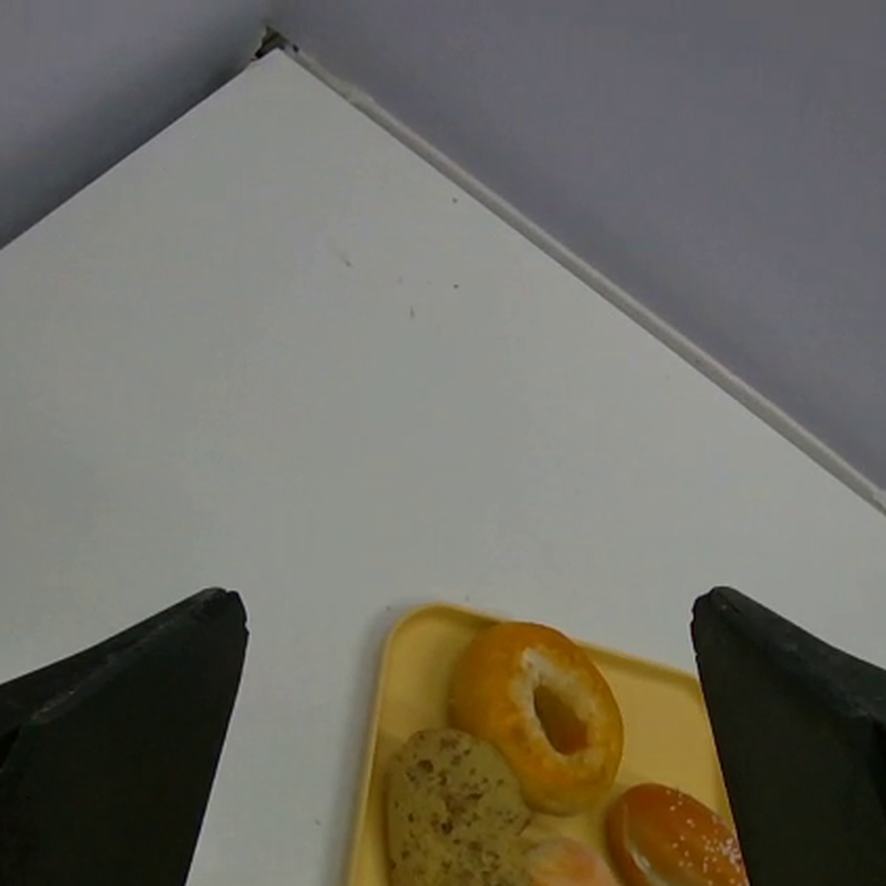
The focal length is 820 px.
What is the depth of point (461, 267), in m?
0.569
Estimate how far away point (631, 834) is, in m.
0.408
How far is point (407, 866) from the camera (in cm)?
35.6
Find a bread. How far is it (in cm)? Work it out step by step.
Location: (459, 815)
Edge pixels: (390, 862), (524, 862)
Apparent span = 524 - 390 = 134 px
True span ~ 5.9 cm
Distance from the camera = focal length * true span / apparent span = 820 * 5.9 / 134 = 36.1 cm
